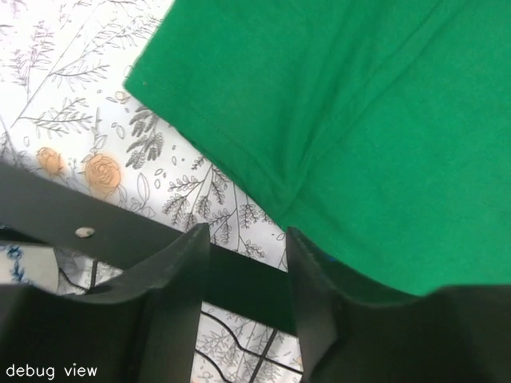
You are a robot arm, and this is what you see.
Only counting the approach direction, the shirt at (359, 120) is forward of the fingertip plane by 74 mm.
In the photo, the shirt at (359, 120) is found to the right of the gripper.
